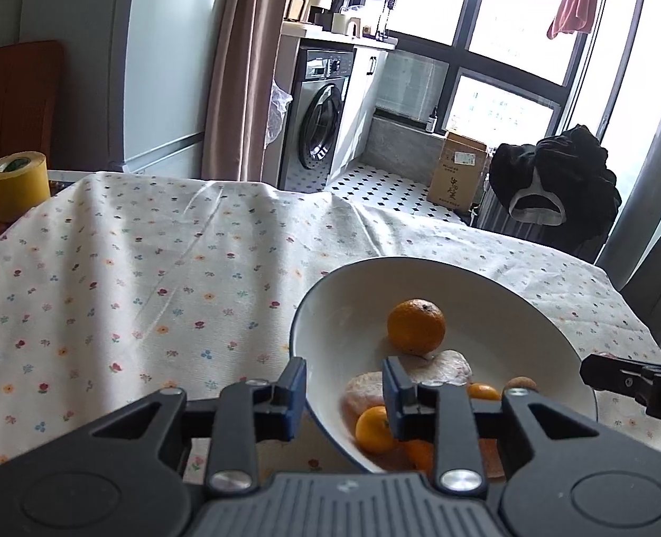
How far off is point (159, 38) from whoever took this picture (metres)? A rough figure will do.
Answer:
0.73 m
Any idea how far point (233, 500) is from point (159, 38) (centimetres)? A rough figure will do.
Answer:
96 cm
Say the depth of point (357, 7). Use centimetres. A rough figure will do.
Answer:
227 cm
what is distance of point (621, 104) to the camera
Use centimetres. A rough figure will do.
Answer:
130 cm
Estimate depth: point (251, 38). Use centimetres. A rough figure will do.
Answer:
94 cm
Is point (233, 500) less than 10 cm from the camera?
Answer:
yes
